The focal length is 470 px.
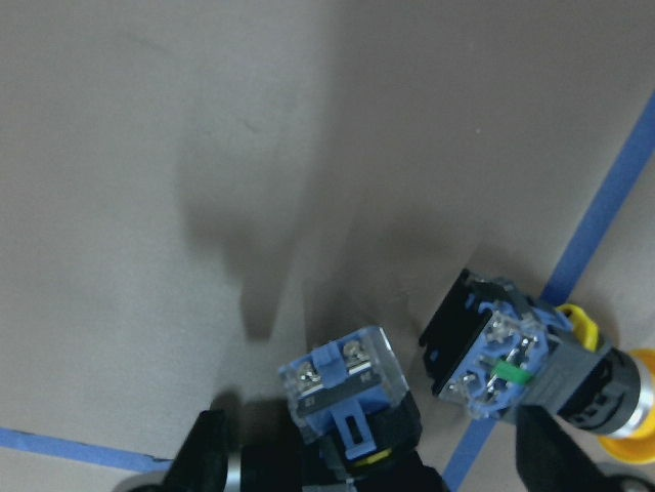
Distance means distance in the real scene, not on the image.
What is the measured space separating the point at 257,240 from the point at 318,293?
2.8 centimetres

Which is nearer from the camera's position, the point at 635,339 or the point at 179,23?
the point at 179,23

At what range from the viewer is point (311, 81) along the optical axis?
0.14 m

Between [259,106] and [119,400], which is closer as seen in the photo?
[259,106]

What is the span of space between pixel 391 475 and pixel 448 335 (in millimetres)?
45

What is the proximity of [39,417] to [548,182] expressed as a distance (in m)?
0.20

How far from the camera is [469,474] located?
20.3 cm

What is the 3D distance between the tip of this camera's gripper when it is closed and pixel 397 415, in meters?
0.03

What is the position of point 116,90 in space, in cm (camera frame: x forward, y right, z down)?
(13.3, -6.0, -4.4)

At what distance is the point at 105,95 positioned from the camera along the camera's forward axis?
13.4 cm

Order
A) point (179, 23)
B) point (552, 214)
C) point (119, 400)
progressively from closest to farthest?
1. point (179, 23)
2. point (552, 214)
3. point (119, 400)

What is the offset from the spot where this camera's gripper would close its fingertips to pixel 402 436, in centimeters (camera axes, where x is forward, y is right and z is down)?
(-2.5, 0.8, -0.4)

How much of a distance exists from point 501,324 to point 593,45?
3.29 inches

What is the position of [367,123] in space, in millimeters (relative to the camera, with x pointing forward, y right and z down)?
(140, 11, -37)

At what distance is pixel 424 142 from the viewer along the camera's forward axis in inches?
5.65

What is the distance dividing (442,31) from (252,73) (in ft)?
0.18

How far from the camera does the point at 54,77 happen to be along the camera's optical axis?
0.430ft

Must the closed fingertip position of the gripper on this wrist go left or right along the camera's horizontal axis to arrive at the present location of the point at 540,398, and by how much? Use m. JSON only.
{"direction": "right", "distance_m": 0.052}

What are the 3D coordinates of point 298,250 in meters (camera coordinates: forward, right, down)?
(0.156, -0.011, 0.001)

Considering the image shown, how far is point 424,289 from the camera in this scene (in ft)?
0.54

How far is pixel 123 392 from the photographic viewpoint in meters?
0.18

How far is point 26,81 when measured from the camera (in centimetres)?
13.1

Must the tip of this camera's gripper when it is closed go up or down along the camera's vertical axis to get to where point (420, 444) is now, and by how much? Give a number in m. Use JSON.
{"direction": "down", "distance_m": 0.023}

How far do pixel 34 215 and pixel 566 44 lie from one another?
16.6 cm

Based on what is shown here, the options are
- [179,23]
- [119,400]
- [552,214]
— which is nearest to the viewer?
[179,23]

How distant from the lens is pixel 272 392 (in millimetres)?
180

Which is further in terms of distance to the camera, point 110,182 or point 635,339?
point 635,339
